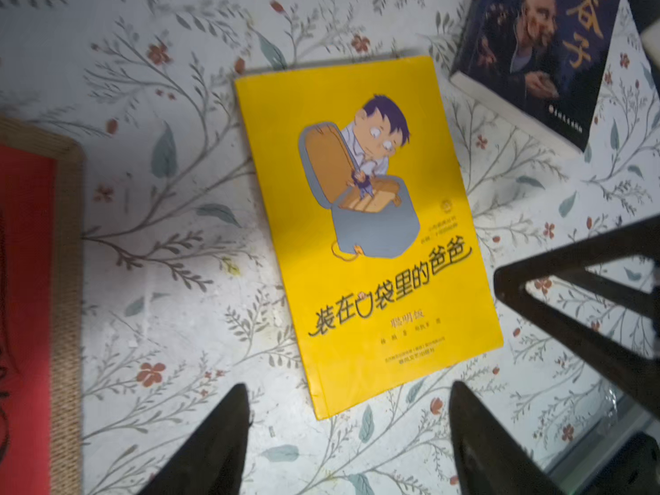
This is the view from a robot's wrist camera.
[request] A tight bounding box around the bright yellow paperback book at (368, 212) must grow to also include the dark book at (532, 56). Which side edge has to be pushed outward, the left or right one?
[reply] Right
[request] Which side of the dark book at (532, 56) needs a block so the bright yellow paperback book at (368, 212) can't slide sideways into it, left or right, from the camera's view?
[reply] Left
